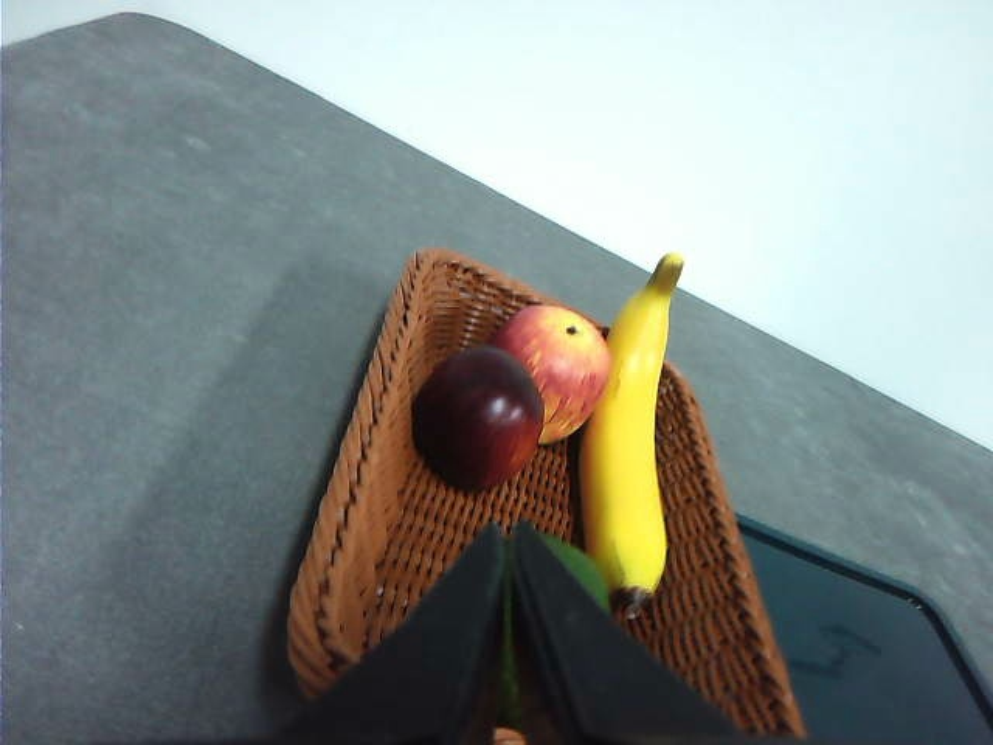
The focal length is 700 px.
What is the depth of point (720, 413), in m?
0.58
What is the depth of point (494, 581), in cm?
10.0
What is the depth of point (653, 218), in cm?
73.1
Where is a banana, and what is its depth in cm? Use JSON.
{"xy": [618, 477], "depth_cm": 35.7}
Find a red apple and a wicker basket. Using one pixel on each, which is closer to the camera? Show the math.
Red apple: pixel (560, 348), depth ≈ 37.2 cm
Wicker basket: pixel (391, 526), depth ≈ 31.3 cm
Compare the depths: 31.3 < 37.2
Answer: wicker basket
